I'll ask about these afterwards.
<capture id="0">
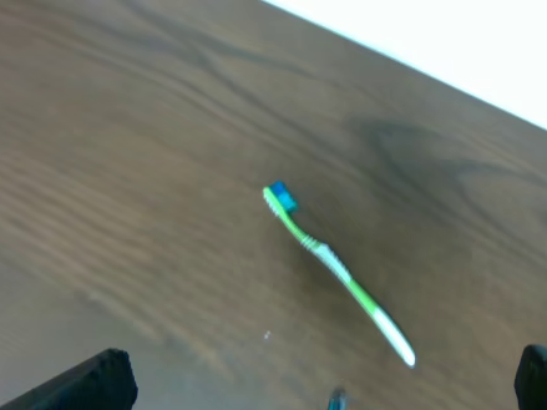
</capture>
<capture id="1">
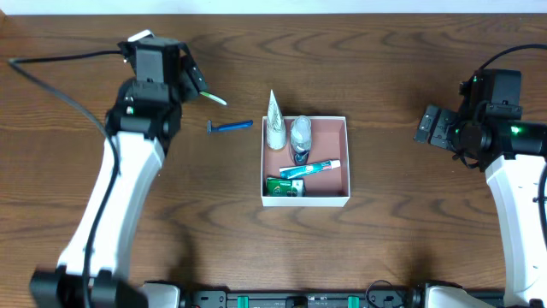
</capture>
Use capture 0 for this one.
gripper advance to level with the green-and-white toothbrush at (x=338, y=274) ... 8.5 in.
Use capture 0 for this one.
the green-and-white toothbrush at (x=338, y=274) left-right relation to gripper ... Right.
